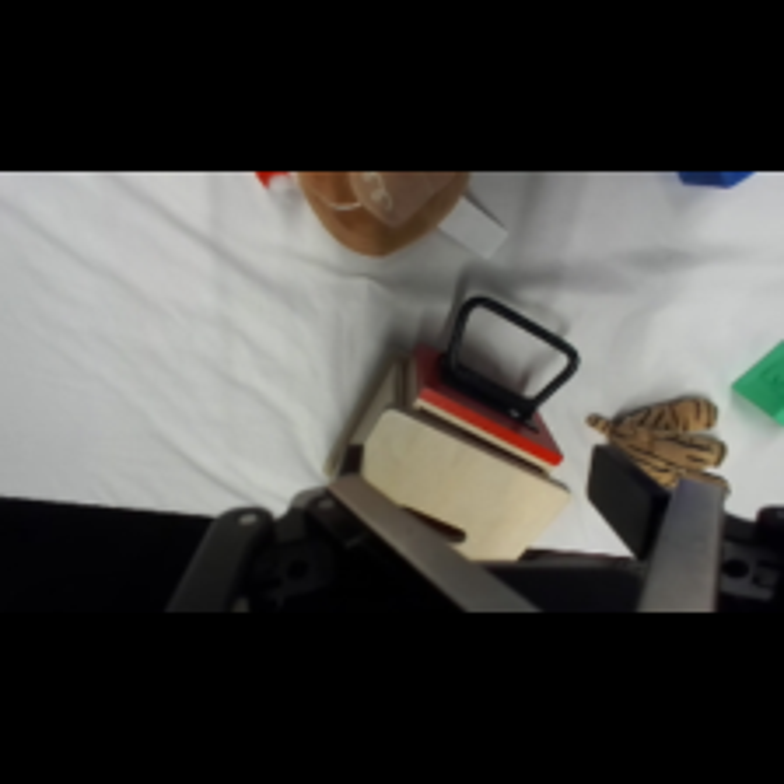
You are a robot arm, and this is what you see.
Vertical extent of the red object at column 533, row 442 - 9.6 cm
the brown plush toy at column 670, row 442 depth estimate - 34.4 cm
